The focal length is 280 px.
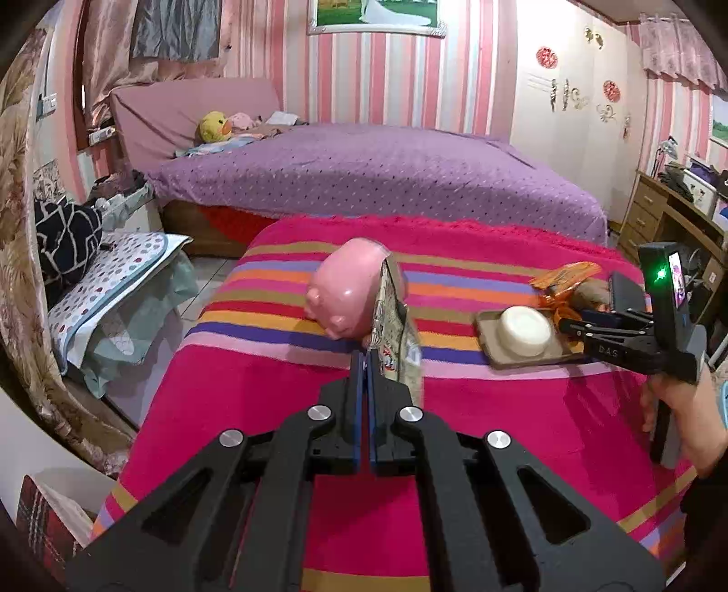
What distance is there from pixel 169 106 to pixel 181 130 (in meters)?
0.189

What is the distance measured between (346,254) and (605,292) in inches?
12.86

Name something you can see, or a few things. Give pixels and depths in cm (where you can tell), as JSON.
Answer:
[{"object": "striped pink cloth-covered table", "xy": [255, 401], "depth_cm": 19.7}, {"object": "flat printed foil snack wrapper", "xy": [394, 332]}, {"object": "glossy pink pig-shaped cup", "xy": [347, 286], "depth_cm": 22.4}]

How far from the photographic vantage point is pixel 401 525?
12.9 centimetres

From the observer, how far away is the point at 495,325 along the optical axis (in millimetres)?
272

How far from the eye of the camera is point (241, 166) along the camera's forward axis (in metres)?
0.966

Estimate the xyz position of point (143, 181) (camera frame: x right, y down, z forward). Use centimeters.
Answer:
(-103.0, -50.9, 93.7)

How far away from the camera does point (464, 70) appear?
1970 millimetres

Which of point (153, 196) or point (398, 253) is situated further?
point (153, 196)

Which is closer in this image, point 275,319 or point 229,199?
point 275,319

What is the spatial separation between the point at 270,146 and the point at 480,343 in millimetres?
1412

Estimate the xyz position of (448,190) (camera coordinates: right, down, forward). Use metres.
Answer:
(0.288, -0.338, 0.887)

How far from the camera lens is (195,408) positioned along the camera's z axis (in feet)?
0.601

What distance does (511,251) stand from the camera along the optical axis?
1.197 feet

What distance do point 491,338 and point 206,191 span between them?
1171mm

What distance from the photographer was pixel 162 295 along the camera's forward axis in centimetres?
50.9

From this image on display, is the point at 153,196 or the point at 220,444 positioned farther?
the point at 153,196

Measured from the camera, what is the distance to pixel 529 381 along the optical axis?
218 mm
